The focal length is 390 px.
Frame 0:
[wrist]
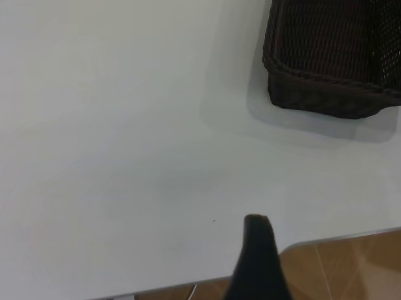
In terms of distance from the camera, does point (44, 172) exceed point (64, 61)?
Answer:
No.
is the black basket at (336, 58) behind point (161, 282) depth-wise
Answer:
Yes.
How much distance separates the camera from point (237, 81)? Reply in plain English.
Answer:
About 571 mm from the camera.
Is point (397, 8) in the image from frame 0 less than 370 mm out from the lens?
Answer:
No.
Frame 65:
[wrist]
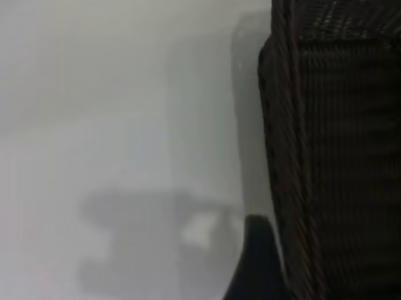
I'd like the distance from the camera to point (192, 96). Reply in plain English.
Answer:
Close to 389 mm.
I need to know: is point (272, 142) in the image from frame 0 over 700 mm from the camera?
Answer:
No.
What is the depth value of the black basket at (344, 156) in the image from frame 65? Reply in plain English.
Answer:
About 364 mm from the camera.
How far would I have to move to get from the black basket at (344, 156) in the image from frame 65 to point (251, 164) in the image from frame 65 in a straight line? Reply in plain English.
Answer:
Straight line: 85 mm.
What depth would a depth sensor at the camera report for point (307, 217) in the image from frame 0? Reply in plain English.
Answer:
Roughly 480 mm.
